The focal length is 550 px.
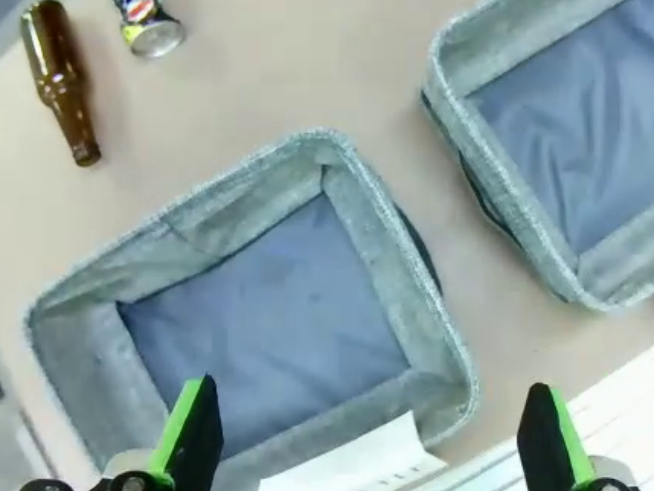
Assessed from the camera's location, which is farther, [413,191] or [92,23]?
[92,23]

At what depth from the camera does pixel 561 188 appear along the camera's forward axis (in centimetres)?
41.4

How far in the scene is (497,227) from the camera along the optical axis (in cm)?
42.7

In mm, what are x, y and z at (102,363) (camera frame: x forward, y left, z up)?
(445, 194, -101)

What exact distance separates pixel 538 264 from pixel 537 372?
4.06 inches

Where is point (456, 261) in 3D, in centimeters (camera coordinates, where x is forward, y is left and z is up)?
(43.3, -10.3, -1.2)

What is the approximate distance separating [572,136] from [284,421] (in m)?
0.335

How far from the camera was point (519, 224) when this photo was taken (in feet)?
1.172

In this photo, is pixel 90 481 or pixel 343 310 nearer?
pixel 343 310

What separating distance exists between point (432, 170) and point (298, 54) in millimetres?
158

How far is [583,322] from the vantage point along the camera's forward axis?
1.340 feet

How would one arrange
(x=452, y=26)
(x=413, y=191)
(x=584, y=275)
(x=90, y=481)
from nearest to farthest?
(x=452, y=26) < (x=584, y=275) < (x=413, y=191) < (x=90, y=481)

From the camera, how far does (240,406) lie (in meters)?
0.453

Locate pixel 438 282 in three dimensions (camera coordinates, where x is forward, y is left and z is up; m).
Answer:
(0.430, -0.088, -0.029)

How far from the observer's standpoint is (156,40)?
0.476m

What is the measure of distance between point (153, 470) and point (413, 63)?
415mm

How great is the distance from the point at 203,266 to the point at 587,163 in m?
0.327

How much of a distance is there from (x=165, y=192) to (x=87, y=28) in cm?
21.6

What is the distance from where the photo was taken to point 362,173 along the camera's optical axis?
1.151ft

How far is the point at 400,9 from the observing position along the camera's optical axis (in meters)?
0.457

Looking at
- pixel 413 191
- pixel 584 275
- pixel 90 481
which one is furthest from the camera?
pixel 90 481

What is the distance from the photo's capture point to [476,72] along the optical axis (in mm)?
414

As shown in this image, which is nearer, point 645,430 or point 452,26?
point 452,26
